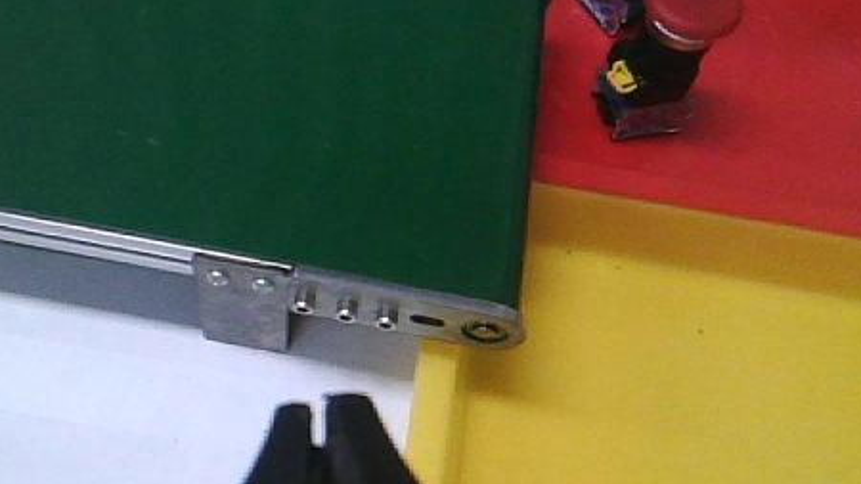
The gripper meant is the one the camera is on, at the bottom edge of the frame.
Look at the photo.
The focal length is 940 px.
Centering the tool tip on the yellow tray at pixel (693, 469) calls for a sideways translation of 138 mm to the right.
Distance from the claw tips to the red plastic tray at pixel (808, 132) is estimated at 399 mm.
The along-axis distance from the fingertips to the yellow tray at pixel (693, 469) works out to 204 mm.
